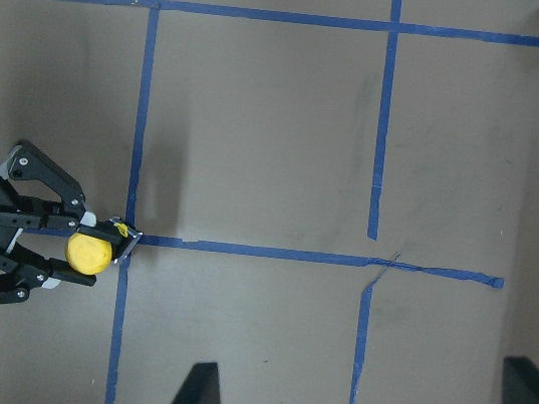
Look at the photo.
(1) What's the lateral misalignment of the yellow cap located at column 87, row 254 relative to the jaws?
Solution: left by 8.1 inches
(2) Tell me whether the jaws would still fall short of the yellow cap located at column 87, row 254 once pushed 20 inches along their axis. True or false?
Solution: false
